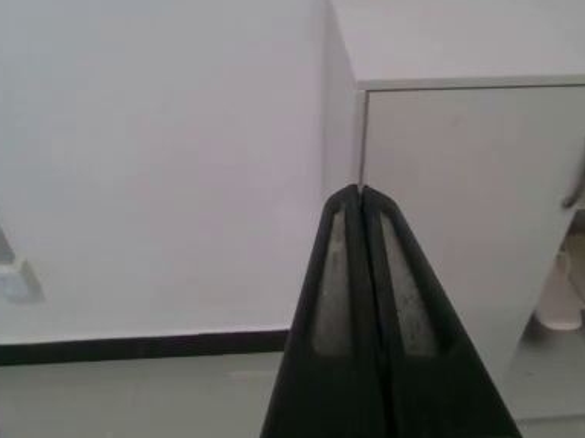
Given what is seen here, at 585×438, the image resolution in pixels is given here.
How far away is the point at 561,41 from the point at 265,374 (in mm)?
837

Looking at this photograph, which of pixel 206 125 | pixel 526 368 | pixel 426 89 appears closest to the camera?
pixel 426 89

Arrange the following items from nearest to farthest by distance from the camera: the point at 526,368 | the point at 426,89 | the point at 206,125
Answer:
the point at 426,89, the point at 206,125, the point at 526,368

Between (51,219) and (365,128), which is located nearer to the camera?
(365,128)

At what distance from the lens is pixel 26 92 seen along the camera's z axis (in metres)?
0.72

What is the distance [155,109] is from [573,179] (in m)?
0.56

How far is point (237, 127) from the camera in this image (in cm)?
76.5

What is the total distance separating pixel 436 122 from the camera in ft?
1.48

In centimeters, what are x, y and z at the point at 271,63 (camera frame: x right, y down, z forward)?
(-3.0, -21.8, 70.4)

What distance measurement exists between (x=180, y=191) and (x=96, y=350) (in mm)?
465

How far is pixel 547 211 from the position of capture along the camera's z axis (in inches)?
21.12

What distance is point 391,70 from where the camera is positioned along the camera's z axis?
1.428ft

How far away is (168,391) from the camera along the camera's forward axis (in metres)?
1.06

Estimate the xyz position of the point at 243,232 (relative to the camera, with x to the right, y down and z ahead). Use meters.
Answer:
(-0.087, 0.024, 0.898)

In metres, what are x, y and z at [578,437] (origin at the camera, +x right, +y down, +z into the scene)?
(0.568, 0.435, 0.958)

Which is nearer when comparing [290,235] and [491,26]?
[491,26]

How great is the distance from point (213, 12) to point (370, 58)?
293mm

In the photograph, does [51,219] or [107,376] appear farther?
[107,376]

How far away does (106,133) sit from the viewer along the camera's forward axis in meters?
0.76

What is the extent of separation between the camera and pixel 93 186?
825 millimetres

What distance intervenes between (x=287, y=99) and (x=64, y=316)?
0.65 meters

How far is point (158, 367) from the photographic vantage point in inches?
43.02

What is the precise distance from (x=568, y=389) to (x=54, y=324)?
3.296ft
